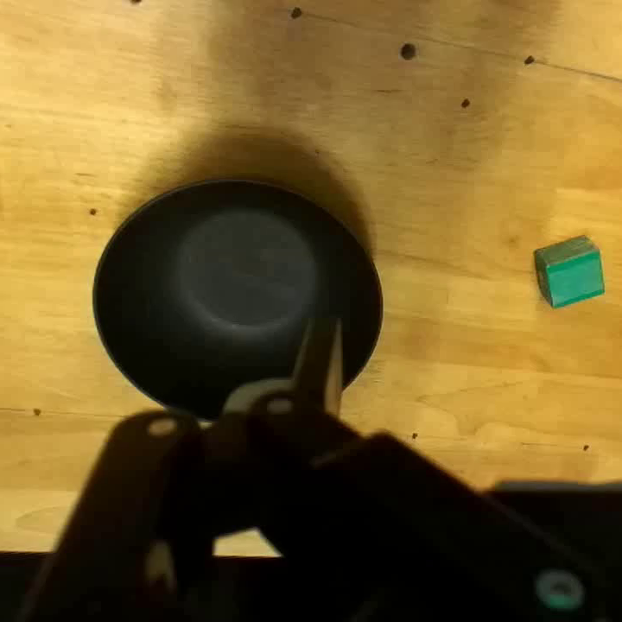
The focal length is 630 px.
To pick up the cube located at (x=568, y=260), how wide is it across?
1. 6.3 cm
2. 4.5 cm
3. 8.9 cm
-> 2.
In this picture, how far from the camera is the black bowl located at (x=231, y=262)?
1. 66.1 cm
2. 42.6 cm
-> 2.
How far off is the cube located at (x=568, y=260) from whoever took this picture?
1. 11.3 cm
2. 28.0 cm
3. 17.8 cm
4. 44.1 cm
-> 4.
